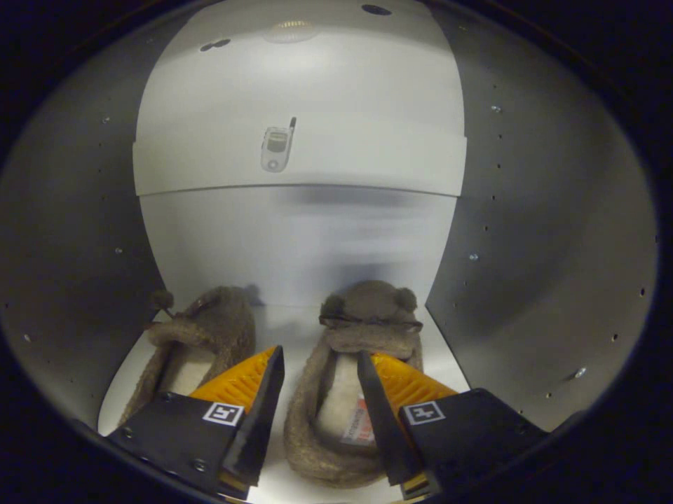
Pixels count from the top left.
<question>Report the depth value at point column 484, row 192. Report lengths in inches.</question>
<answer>6.6 inches</answer>
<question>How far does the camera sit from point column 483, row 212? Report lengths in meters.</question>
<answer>0.170 meters</answer>
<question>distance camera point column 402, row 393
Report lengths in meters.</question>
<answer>0.080 meters</answer>
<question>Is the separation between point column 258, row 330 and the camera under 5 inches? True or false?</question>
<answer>false</answer>
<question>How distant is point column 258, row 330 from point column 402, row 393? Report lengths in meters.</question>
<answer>0.183 meters</answer>
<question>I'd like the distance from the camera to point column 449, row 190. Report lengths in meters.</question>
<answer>0.204 meters</answer>
